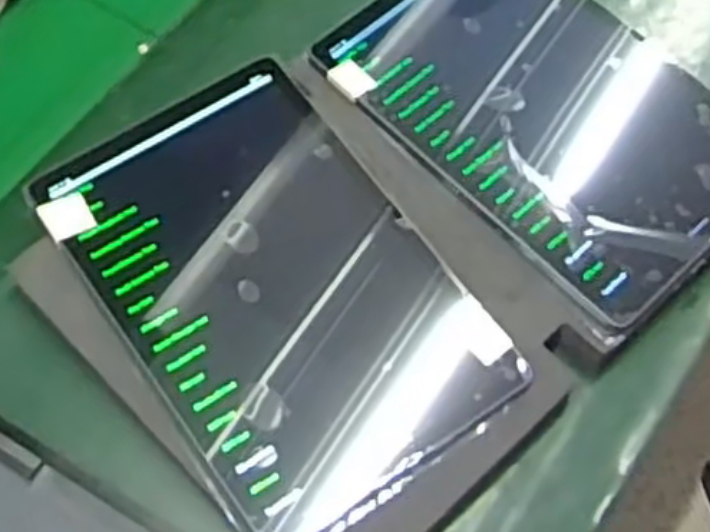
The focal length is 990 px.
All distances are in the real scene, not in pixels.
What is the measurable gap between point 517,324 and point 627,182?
0.375 ft

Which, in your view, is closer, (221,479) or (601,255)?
(221,479)

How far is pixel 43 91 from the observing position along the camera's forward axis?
2.195 feet

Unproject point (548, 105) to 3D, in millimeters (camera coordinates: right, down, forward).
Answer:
(117, -97, 603)

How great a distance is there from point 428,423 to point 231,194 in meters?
0.17

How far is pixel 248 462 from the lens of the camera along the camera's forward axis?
49.6cm

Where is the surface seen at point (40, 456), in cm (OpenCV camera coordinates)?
(-16.1, 9.8, 50.6)

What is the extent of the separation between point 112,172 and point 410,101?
7.14 inches

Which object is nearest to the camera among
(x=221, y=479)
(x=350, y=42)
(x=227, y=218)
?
(x=221, y=479)

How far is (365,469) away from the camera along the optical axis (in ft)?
1.63

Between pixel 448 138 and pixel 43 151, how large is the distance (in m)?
0.26

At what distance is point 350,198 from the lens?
1.841 feet

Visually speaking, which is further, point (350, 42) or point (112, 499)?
point (350, 42)

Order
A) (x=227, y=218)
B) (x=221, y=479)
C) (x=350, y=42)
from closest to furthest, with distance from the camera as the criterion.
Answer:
(x=221, y=479) → (x=227, y=218) → (x=350, y=42)

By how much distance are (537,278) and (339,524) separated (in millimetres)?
177

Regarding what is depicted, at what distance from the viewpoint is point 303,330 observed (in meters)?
0.53

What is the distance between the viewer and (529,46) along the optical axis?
622 millimetres

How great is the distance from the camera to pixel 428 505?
19.52 inches

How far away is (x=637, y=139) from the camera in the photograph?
0.59 m

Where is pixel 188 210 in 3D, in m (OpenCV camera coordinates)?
(-0.093, -0.031, 0.555)

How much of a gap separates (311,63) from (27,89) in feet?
0.65

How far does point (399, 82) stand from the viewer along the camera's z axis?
607 mm

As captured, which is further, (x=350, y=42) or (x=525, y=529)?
(x=350, y=42)
